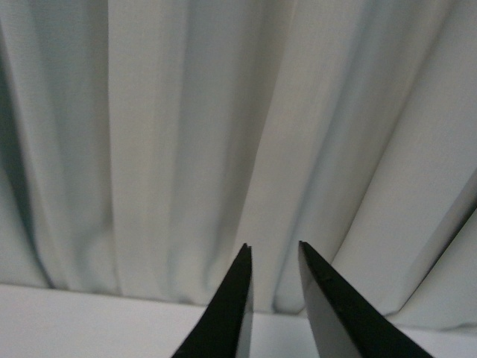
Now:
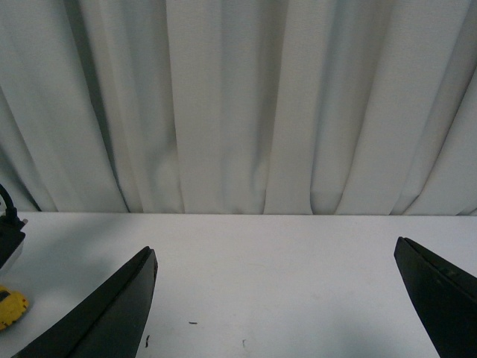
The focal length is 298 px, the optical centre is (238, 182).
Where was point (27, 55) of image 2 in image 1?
out of view
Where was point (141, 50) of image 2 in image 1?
[63, 81]
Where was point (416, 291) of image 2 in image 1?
on the gripper
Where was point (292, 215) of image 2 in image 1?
hidden
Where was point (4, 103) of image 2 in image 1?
out of view
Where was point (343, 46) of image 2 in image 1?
[337, 160]
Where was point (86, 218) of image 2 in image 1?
out of view
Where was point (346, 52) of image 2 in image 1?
[340, 167]
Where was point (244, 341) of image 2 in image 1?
out of view
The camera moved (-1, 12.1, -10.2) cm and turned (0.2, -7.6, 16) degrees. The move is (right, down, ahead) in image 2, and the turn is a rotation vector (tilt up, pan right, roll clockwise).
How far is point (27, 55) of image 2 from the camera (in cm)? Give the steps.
In image 1: out of view, so can't triangulate
Depth by eye ≈ 37.3 cm
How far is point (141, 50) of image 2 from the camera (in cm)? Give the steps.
In image 1: (63, 81)
Lens distortion: small
With the camera's turn undone = (63, 81) rotated by (-0.2, 7.6, -16) degrees = (93, 132)
Parallax in y = 132 − 50 = 82 px
Pixels from centre = 132 − 182 = -50 px
Depth = (focal length × move down − pixels from centre × move ahead) ÷ parallax = (298 × 12.1 − (-50) × (-10.2)) ÷ 82 = (3605.8 − 510) ÷ 82 = 3095.8 ÷ 82 = 37.8 cm
